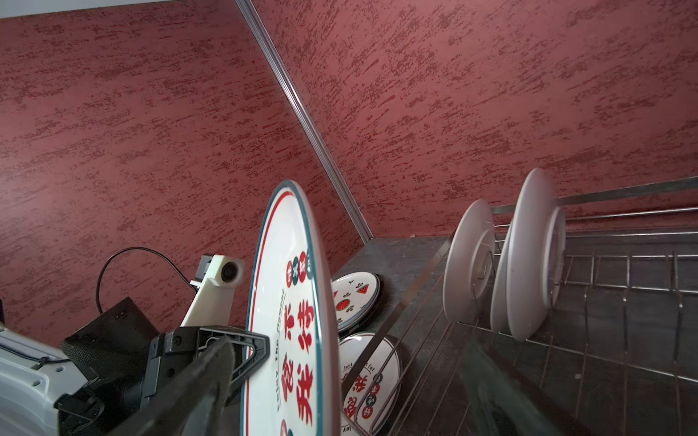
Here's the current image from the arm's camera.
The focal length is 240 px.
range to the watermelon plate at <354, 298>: 601 millimeters
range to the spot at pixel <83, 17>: 611 millimeters
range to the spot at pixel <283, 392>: 159 millimeters
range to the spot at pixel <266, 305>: 215 millimeters
